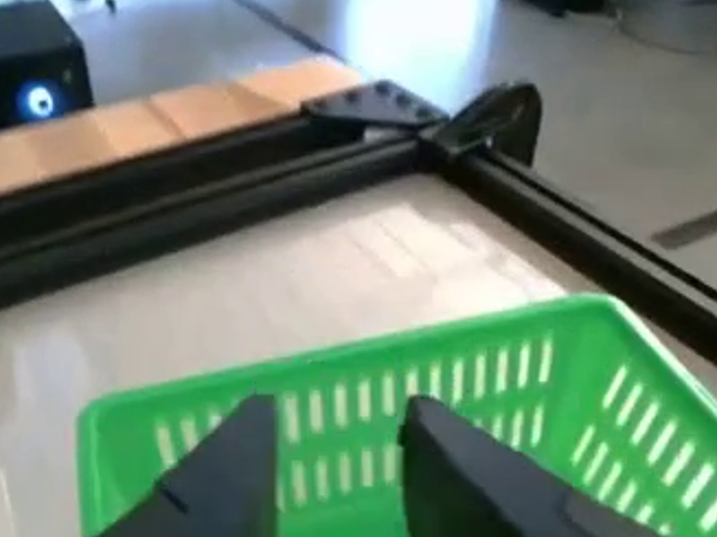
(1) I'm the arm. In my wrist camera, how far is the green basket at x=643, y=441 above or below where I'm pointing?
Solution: down: 1.7in
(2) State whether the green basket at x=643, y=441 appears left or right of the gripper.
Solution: right
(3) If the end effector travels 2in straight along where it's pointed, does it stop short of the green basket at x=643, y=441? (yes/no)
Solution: yes
